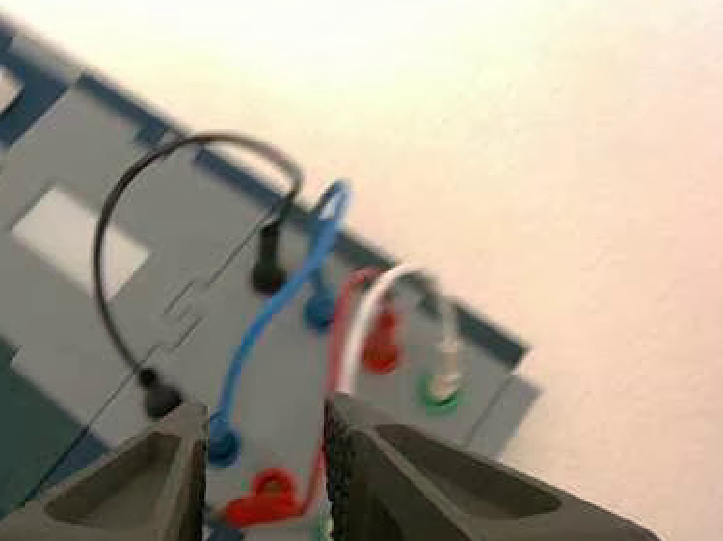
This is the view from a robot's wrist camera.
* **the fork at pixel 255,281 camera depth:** not in this picture
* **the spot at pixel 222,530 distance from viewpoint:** 25 centimeters
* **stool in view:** 0
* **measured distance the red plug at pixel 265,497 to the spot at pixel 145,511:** 17 centimeters
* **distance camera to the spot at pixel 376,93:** 42 centimeters
